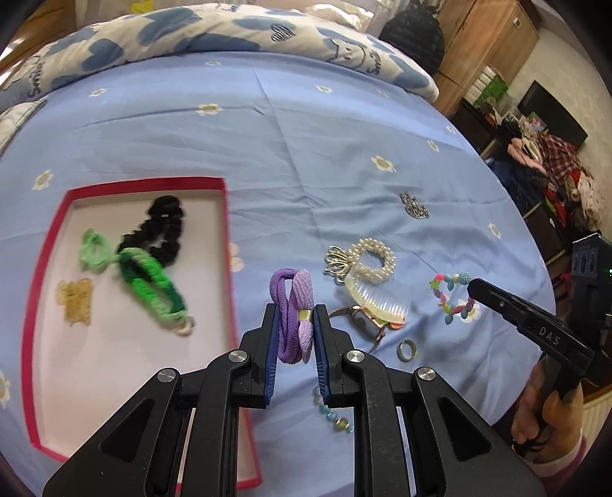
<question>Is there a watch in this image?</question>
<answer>yes</answer>
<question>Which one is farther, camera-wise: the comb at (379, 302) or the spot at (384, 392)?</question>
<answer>comb at (379, 302)</answer>
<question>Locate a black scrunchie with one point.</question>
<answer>(164, 229)</answer>
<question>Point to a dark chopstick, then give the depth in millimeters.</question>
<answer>no dark chopstick in view</answer>
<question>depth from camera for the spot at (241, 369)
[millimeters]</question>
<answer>75</answer>
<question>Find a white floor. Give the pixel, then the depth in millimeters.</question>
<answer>not in frame</answer>
